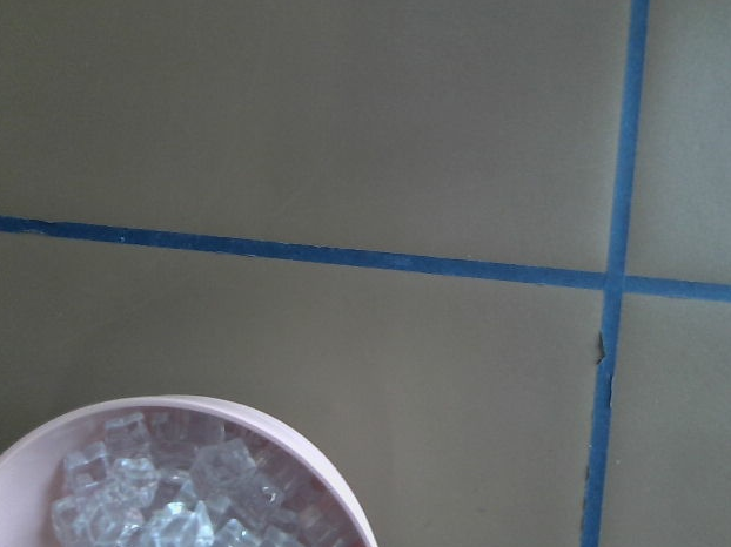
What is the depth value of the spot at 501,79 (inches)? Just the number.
12.4
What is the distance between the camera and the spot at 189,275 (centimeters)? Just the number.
32.8
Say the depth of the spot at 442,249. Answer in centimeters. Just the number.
31.8
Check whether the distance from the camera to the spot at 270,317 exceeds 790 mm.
No
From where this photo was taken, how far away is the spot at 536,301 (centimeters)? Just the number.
31.4
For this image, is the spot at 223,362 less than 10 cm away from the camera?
No
